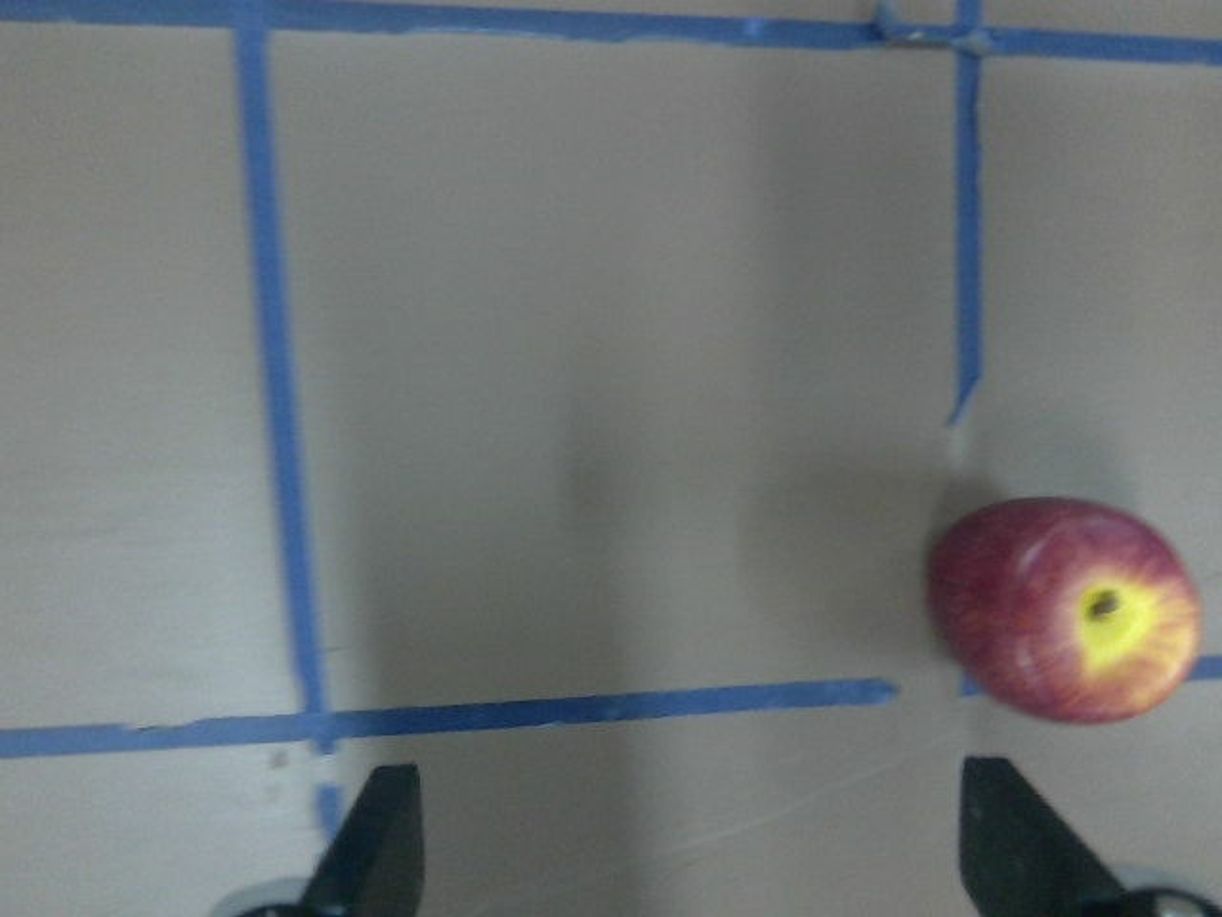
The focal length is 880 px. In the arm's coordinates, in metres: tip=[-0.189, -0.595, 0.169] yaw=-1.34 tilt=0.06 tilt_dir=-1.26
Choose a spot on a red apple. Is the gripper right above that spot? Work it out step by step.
Red apple: at (1062, 602)
Going straight down, the gripper lands at: (622, 571)
Gap right in the image ≈ 0.144 m
Gap up in the image ≈ -0.004 m
Image right, in the arm's axes = (cos(yaw), sin(yaw)) = (cos(-1.34), sin(-1.34)) = (0.229, -0.973)
Image up, in the arm's axes = (-sin(yaw), cos(yaw)) = (0.973, 0.229)
Move = gap right × image right + gap up × image up = 0.144 × (0.229, -0.973) + (-0.004) × (0.973, 0.229) = (0.029, -0.141) m
New position = tip + move = (-0.189, -0.595) + (0.029, -0.141) = (-0.160, -0.736) m
Distance to move = √(0.029² + (-0.141)²) = 0.144 m
Lined up (within 0.02 m)? 0.144 ≥ 0.02, so no
